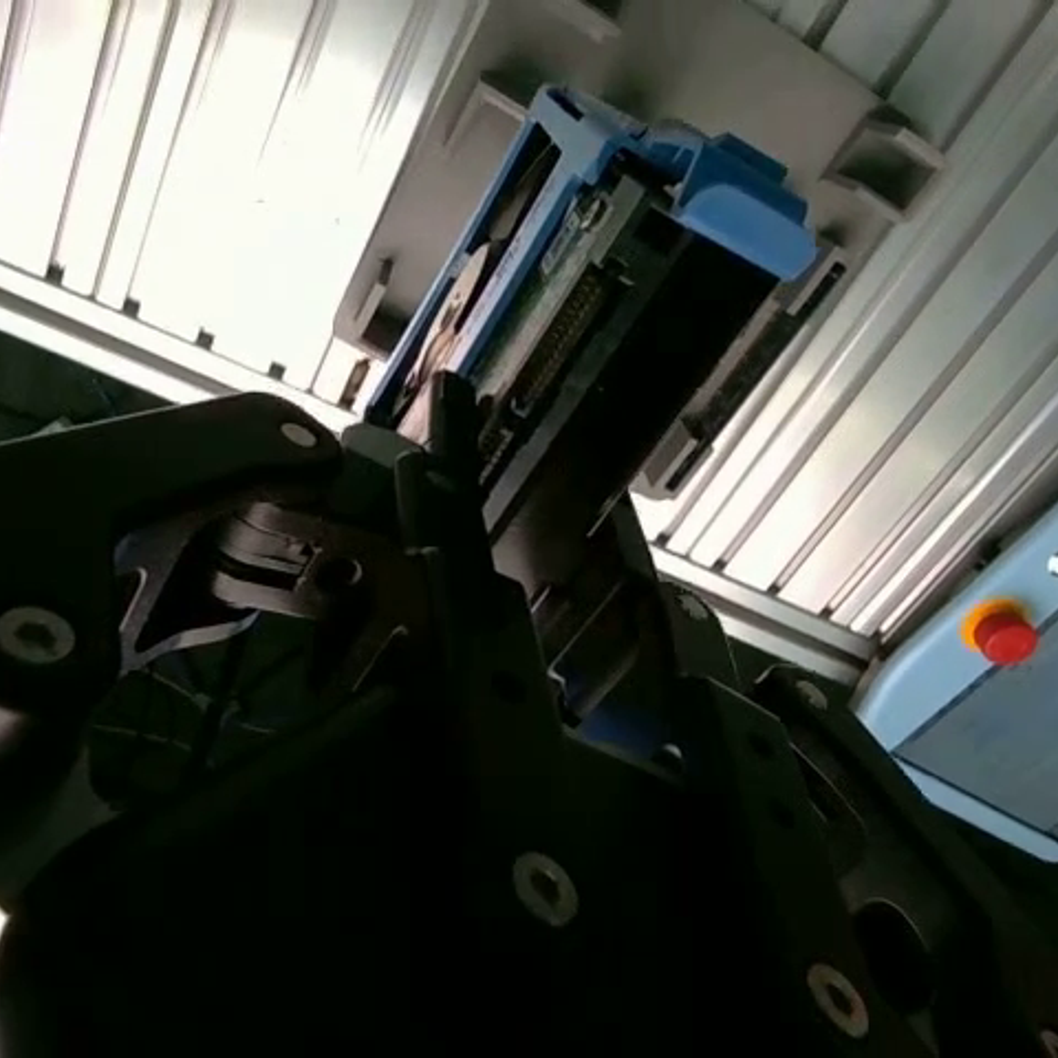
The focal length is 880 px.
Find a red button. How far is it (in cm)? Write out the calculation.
Position in the image: (1006, 638)
Endpoints: (985, 617), (1025, 657)
Apparent size = sqrt((1025 - 985)^2 + (657 - 617)^2) = 57 px
Actual size: about 3.1 cm
Depth = focal length * actual size / apparent size = 880 * 3.1 / 57 = 47.9 cm
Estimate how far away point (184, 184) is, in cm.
41.4
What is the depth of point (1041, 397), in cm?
46.0
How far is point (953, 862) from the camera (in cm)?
10.0
